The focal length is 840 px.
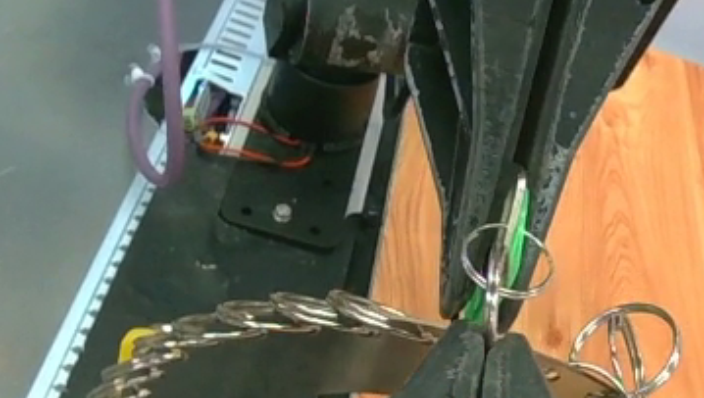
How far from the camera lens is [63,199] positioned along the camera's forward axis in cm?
49.3

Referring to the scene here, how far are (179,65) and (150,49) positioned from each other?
0.075ft

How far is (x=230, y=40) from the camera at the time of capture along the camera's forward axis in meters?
0.602

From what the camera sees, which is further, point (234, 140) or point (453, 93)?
point (234, 140)

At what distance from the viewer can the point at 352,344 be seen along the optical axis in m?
0.154

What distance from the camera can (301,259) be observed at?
1.633ft

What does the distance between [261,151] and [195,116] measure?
0.047 m

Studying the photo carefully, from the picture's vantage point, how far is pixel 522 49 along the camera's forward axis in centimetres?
16.7

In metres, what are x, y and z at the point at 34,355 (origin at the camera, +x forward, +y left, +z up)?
(0.431, 0.146, -0.075)

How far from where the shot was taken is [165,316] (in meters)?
0.455

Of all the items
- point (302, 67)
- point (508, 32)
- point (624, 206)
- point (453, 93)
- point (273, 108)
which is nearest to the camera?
point (508, 32)

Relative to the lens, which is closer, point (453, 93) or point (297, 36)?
point (453, 93)

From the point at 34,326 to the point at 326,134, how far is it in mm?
195

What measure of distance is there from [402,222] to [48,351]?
0.697ft

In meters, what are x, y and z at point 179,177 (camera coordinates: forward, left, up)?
(0.516, 0.095, 0.012)

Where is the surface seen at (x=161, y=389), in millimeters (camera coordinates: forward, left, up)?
(171, 36, -37)

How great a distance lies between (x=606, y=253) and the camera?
21.99 inches

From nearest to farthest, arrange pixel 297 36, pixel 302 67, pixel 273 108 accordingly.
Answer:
1. pixel 297 36
2. pixel 302 67
3. pixel 273 108

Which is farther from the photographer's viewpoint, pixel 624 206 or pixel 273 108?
pixel 624 206

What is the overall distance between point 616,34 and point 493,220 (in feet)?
0.150

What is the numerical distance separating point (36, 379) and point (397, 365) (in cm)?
31.5

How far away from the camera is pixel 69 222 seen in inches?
19.00

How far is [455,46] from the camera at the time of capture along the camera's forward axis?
0.642ft
